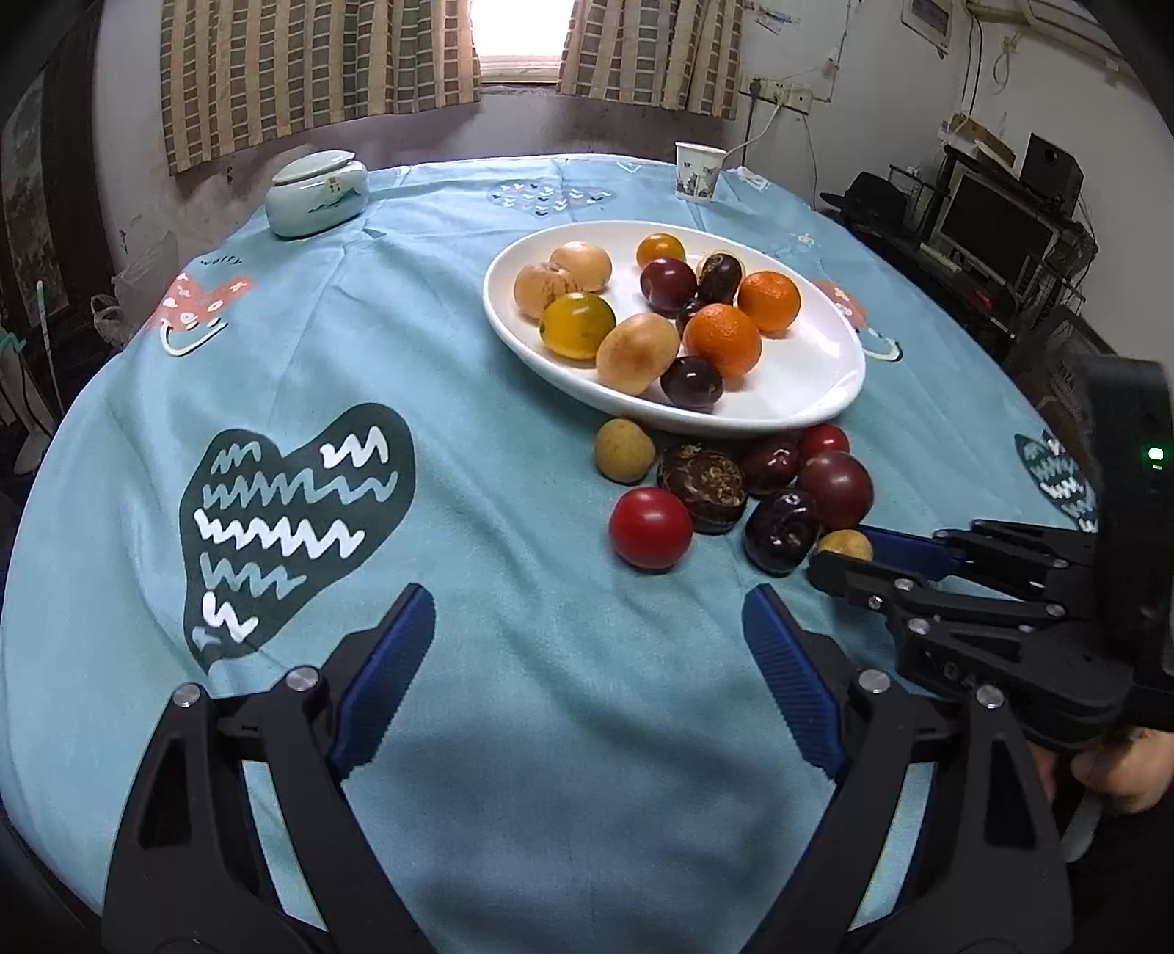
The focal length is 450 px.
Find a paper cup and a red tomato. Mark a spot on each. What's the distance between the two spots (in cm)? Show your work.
Paper cup: pixel (699, 171), depth ≈ 50.6 cm
Red tomato: pixel (650, 529), depth ≈ 16.6 cm
Offset in the image plane ≈ 44.3 cm
Depth offset = 50.6 − 16.6 = 34.0 cm
Total distance = √(offset in the image plane² + depth offset²) = √(44.3² + 34.0²) = 55.8 cm
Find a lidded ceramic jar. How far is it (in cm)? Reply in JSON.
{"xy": [318, 193], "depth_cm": 37.1}
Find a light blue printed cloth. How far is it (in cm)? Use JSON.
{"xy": [441, 412], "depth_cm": 22.9}
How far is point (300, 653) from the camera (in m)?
0.14
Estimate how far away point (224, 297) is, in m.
0.30
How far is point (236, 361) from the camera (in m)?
0.25
